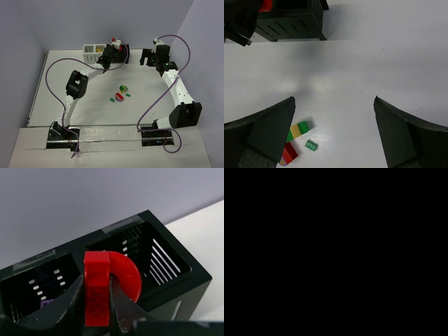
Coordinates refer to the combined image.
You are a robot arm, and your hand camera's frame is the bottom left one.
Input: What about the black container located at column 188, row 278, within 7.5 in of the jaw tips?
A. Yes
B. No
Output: A
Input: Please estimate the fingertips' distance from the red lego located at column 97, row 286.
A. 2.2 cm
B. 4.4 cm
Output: A
